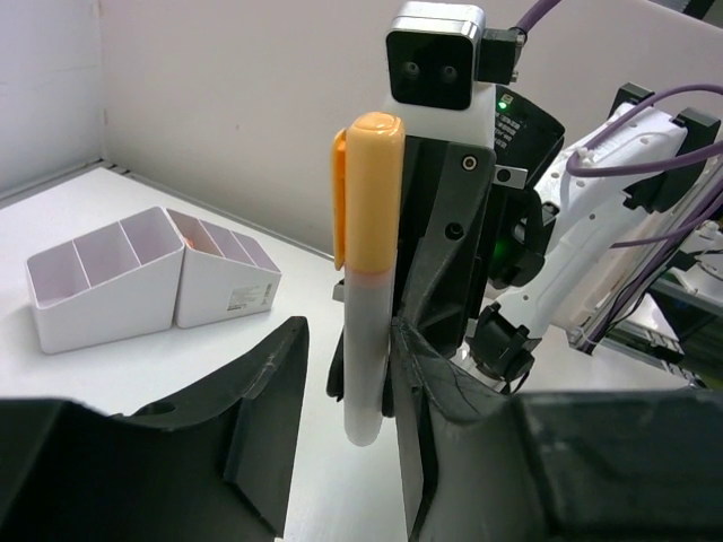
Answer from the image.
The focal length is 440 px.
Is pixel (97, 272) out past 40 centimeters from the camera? yep
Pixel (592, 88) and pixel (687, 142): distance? 32.0 centimeters
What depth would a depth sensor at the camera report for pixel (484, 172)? 19.6 centimeters
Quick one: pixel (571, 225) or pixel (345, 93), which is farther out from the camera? pixel (345, 93)
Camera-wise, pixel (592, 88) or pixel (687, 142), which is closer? pixel (687, 142)
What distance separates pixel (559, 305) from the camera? 53.6 centimeters
